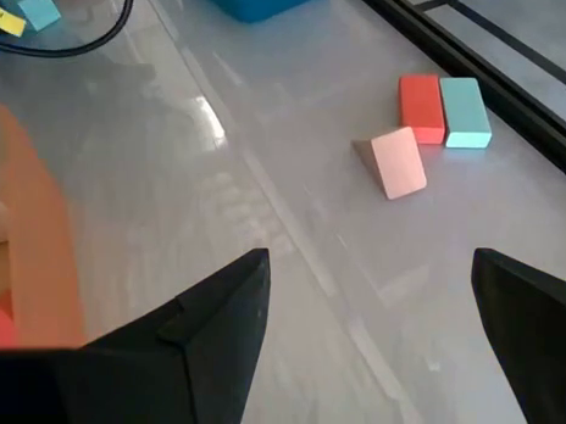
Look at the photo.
Q: Pushed sideways the long way to the frame's border, which border does the red block at pixel (420, 107) hit, left or right?
A: left
Q: Would the centre of the photo get closer to the pink block at pixel (400, 165) if the pink block at pixel (400, 165) were nudged slightly leftward?
A: yes
Q: If someone said the camera shows the red block at pixel (420, 107) on the gripper's left, would you agree or disagree?
A: disagree
